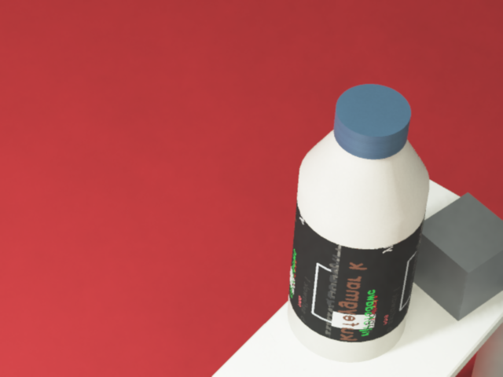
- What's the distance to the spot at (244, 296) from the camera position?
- About 100.6cm.
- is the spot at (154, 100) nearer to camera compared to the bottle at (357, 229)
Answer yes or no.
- No.
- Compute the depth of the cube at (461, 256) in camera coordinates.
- About 71.3cm.
